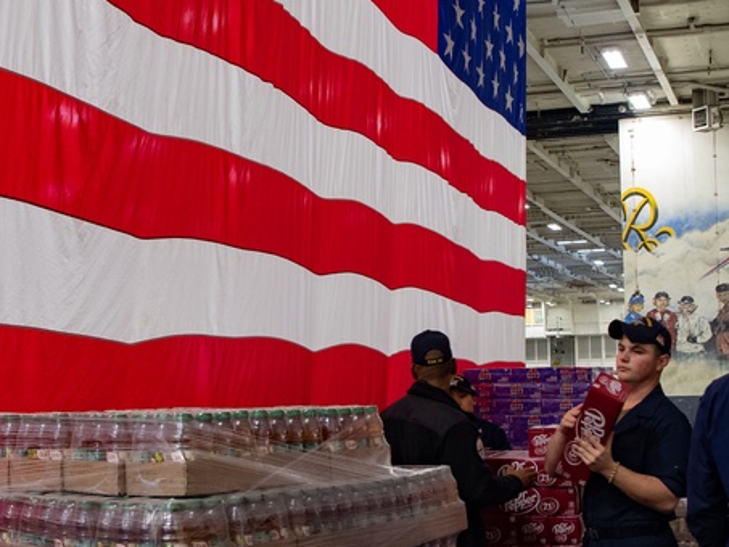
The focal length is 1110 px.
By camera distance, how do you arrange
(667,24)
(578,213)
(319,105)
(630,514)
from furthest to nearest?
(578,213), (667,24), (319,105), (630,514)

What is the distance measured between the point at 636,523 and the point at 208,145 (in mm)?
2919

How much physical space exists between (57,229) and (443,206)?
17.2 ft

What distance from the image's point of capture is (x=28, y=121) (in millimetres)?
4600

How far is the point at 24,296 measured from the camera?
4521mm

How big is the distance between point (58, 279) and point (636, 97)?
17228 mm

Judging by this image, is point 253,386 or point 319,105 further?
point 319,105

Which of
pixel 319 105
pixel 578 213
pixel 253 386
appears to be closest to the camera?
pixel 253 386

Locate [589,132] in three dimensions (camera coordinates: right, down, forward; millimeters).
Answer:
(4237, -2628, 21529)

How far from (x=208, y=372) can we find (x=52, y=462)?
87.5 inches

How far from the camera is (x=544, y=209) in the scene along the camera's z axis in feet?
100

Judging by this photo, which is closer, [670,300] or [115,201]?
[115,201]

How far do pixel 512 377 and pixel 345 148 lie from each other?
2.77m

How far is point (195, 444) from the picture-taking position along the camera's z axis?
3.36 m

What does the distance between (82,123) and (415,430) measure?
208cm

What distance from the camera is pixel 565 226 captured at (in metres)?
33.4

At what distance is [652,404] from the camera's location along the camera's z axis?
14.9ft

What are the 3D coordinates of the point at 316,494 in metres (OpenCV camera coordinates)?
(-0.16, 0.74, 3.67)

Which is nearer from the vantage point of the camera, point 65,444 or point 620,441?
point 65,444

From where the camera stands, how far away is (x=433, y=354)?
5.46 m

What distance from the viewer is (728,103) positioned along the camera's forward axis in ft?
66.8

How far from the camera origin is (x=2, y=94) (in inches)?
176

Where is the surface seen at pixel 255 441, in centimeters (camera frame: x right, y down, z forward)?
(-36, 55, 358)
